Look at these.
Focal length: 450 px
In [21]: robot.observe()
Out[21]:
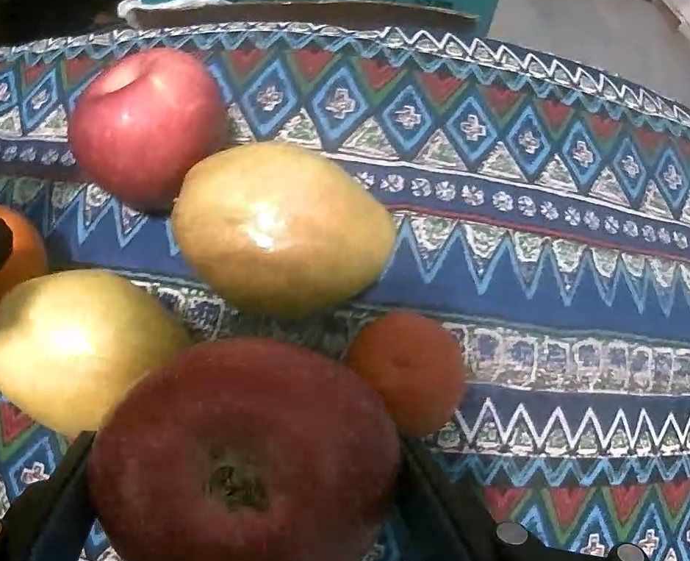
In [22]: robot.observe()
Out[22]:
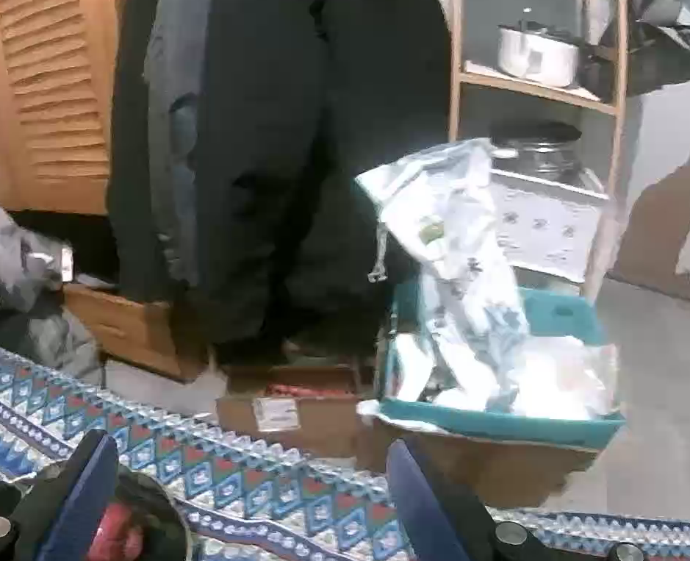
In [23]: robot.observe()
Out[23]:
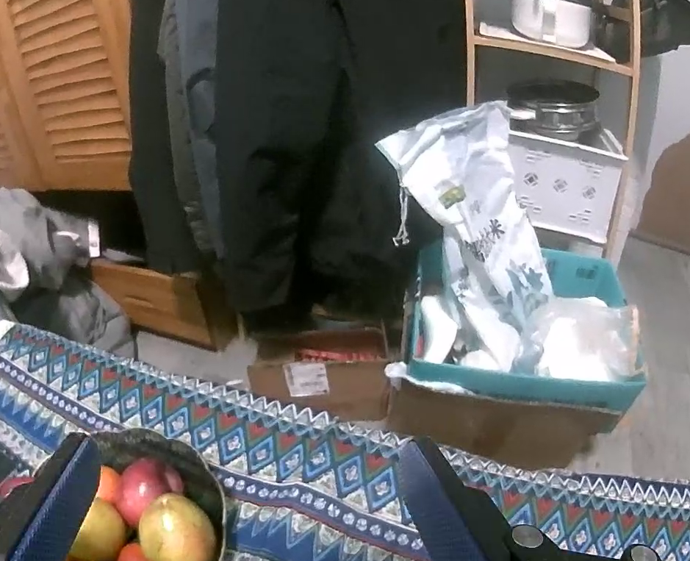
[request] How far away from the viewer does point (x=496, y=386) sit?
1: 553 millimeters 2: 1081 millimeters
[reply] 1
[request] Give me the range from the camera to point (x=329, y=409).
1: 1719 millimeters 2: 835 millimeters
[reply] 2
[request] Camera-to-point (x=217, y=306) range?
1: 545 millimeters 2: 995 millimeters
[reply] 2
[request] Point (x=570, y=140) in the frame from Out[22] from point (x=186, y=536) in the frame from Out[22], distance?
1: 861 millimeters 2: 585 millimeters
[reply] 1
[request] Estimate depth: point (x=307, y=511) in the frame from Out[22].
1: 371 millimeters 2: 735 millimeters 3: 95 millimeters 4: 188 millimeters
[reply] 1
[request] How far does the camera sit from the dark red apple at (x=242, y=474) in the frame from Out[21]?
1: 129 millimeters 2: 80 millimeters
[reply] 2
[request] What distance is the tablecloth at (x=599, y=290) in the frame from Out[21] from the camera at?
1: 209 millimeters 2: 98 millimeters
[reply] 1
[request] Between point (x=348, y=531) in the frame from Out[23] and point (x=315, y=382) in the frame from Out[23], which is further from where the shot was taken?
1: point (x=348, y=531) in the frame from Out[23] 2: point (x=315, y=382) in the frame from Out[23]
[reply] 2
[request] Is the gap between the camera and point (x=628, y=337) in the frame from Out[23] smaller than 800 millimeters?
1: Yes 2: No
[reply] 1
